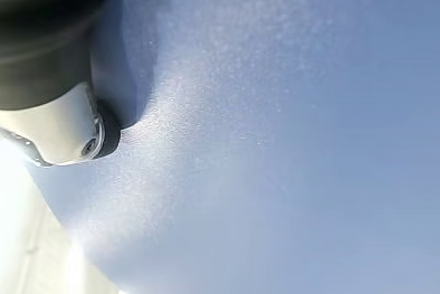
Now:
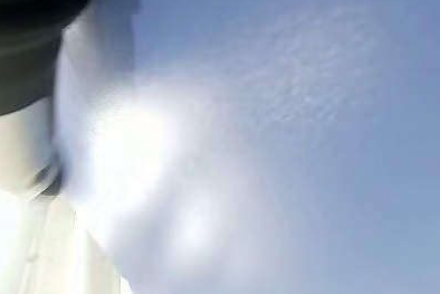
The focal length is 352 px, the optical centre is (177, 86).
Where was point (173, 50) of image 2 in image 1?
[257, 115]
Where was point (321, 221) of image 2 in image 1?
[368, 252]
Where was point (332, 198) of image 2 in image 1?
[381, 235]
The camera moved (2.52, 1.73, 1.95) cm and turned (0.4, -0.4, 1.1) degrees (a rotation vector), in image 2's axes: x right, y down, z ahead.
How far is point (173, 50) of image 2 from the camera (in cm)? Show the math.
In image 1: (257, 115)
Lens distortion: small
With the camera's turn undone = (257, 115) rotated by (-0.4, 0.4, -1.1) degrees = (260, 116)
Parallax in x = 260 − 173 = 87 px
Pixels from centre = 260 − 177 = 83 px
Depth = (focal length × move right − pixels from centre × move ahead) ÷ parallax = (352 × 2.52 − 83 × 1.95) ÷ 87 = (887.04 − 161.85) ÷ 87 = 725.19 ÷ 87 = 8.3 cm
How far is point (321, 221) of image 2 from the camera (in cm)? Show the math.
In image 1: (368, 252)
Lens distortion: small
With the camera's turn undone = (368, 252) rotated by (-0.4, 0.4, -1.1) degrees = (375, 252)
Parallax in x = 375 − 321 = 54 px
Pixels from centre = 375 − 177 = 198 px
Depth = (focal length × move right − pixels from centre × move ahead) ÷ parallax = (352 × 2.52 − 198 × 1.95) ÷ 54 = (887.04 − 386.1) ÷ 54 = 500.94 ÷ 54 = 9.3 cm
